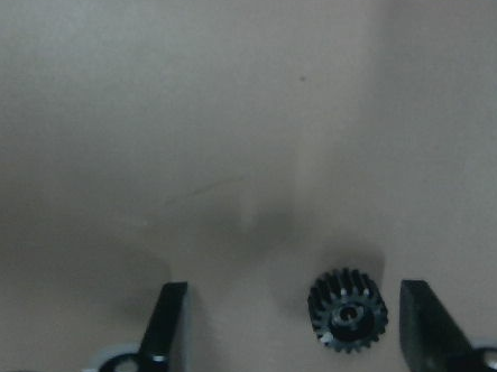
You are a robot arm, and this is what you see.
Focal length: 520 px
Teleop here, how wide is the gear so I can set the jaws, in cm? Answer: Approximately 2.1 cm.
